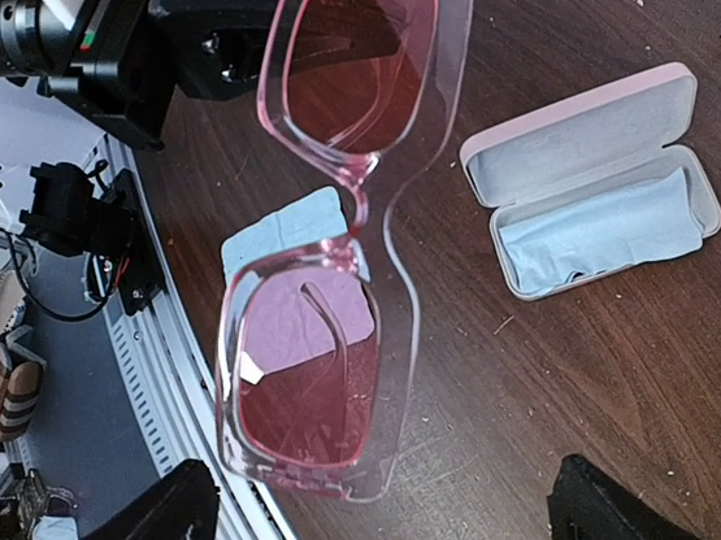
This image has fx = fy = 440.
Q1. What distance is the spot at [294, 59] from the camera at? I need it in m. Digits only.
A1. 0.091

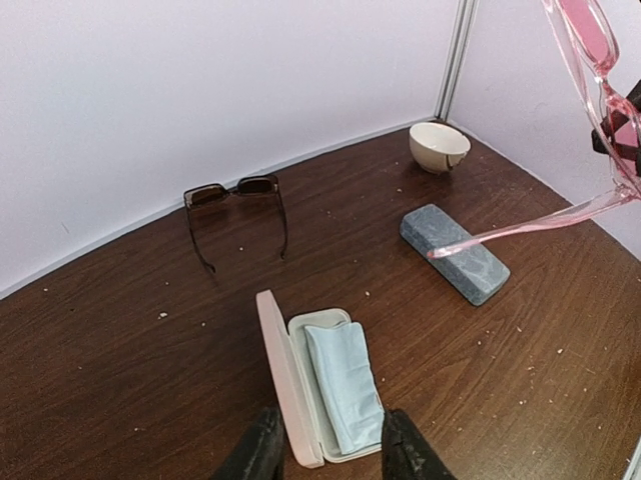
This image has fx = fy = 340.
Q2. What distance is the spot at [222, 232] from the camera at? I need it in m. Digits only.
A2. 0.467

